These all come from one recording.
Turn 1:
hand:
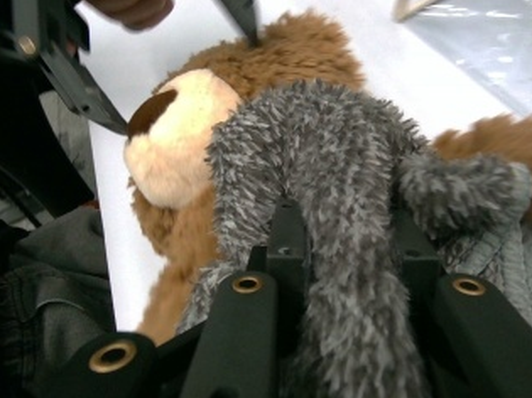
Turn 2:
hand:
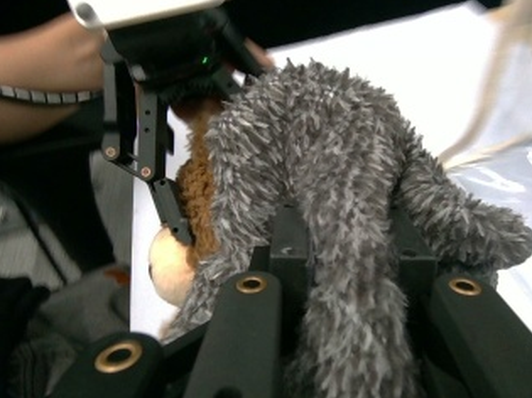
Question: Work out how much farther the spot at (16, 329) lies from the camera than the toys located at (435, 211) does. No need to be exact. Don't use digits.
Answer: twenty-seven centimetres

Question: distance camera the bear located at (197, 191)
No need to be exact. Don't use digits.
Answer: twenty-three centimetres

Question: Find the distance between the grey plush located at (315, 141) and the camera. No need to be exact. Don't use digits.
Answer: ten centimetres

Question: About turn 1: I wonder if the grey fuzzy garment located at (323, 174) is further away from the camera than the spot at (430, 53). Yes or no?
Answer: no

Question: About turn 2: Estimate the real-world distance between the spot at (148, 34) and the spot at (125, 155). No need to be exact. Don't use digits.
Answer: seven centimetres

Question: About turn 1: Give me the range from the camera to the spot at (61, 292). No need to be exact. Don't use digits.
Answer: thirty-two centimetres

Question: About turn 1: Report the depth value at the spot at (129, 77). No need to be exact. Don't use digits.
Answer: thirty-seven centimetres

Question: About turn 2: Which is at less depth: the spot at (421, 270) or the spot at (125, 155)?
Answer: the spot at (421, 270)

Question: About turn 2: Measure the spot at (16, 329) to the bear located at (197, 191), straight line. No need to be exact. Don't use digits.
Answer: twenty-six centimetres

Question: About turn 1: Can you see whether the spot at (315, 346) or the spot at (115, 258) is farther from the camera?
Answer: the spot at (115, 258)

